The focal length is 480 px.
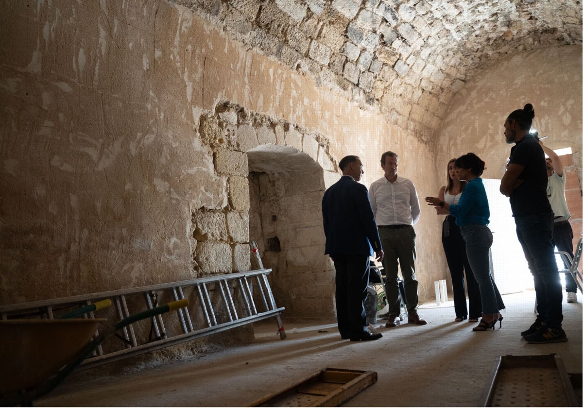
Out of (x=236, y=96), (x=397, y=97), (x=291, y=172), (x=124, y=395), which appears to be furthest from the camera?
(x=397, y=97)

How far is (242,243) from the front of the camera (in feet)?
13.9

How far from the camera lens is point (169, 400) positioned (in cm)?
224

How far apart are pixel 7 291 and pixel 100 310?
571mm

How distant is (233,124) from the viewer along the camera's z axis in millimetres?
4336

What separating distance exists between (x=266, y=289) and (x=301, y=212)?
1.58 meters

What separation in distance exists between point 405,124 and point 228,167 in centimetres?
429

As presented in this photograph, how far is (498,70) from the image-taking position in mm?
8164

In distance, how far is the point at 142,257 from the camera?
134 inches

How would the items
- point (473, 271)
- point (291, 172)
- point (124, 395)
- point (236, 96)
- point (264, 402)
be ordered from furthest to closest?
point (291, 172) > point (236, 96) > point (473, 271) > point (124, 395) > point (264, 402)

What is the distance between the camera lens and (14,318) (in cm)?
268

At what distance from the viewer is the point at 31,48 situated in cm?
299

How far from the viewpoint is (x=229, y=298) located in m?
3.95

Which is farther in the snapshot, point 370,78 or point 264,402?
point 370,78

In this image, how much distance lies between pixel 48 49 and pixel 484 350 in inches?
130

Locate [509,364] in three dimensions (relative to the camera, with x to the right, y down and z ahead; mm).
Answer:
(1110, 816, 2463)

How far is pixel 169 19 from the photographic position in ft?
12.7

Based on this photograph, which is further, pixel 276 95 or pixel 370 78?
pixel 370 78

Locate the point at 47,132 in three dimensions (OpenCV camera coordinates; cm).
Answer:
(-151, -44, 300)

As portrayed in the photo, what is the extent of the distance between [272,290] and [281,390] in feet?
12.3

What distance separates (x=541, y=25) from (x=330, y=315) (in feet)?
17.5

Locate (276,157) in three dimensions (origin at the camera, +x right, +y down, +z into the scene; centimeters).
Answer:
(-17, -52, 542)

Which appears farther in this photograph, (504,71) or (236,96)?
(504,71)
